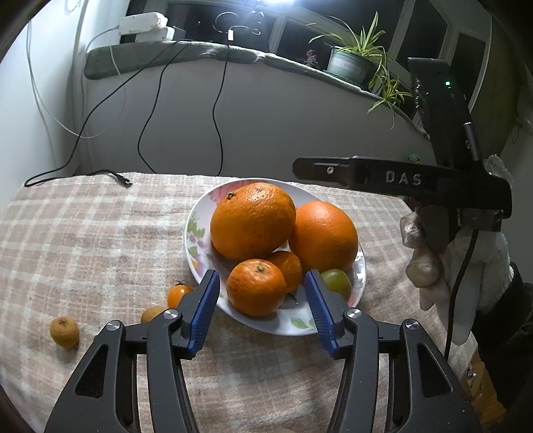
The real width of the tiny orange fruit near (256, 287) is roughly 3.9 cm.
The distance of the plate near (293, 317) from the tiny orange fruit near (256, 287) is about 4.8 cm.
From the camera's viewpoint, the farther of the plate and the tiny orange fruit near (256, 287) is the plate.
